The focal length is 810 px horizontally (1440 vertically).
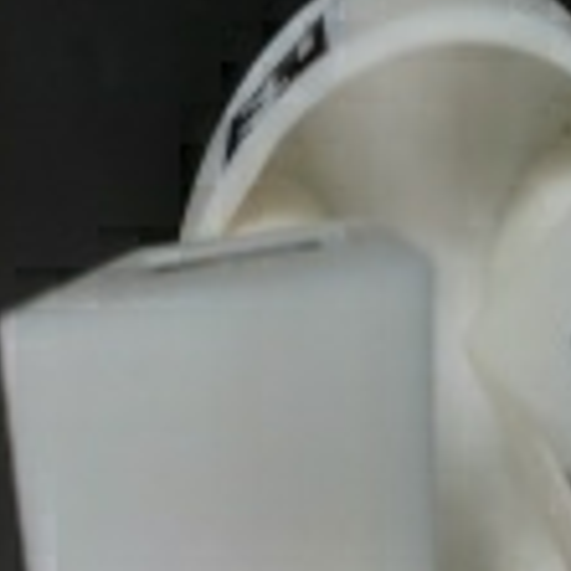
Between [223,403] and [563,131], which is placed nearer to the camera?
[223,403]

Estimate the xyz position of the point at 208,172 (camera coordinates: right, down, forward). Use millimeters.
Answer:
(-15, -12, 153)

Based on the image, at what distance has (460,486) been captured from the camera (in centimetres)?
17.5

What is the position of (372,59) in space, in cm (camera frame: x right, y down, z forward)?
(1.4, -2.1, 13.7)

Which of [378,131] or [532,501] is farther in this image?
[532,501]

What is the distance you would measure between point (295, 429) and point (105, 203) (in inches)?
3.86

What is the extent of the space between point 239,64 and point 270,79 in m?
0.014

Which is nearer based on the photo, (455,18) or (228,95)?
(455,18)

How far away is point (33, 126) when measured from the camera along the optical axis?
6.32 inches

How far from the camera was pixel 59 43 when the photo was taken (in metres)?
0.157

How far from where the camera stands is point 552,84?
144 millimetres

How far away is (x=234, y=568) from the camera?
76mm

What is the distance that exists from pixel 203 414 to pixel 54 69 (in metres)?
0.097

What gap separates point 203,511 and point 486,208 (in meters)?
0.099

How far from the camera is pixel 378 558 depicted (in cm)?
7.7

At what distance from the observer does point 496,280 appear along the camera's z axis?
16.1 centimetres

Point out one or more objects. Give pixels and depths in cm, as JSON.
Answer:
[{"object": "plain white leg", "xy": [223, 496], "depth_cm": 7.5}]

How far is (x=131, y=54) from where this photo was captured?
6.23 inches
